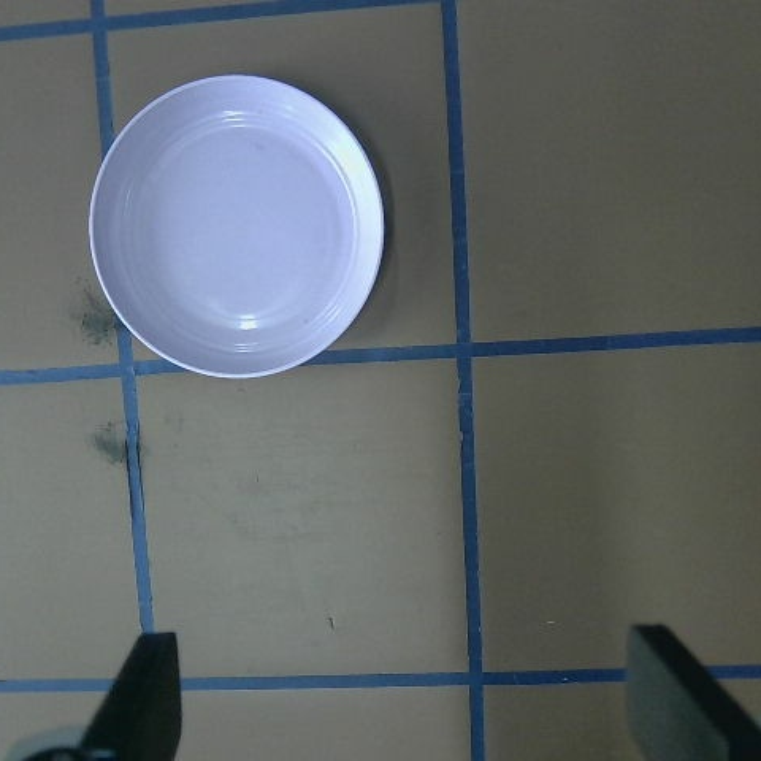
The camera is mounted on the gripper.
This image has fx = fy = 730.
The lavender plate: how wide? Use cm. Roughly is fine. Spell it out.
twenty centimetres
Estimate the distance between the camera and the lavender plate. Use cm. Roughly is fine. Spell it out.
fifty-one centimetres
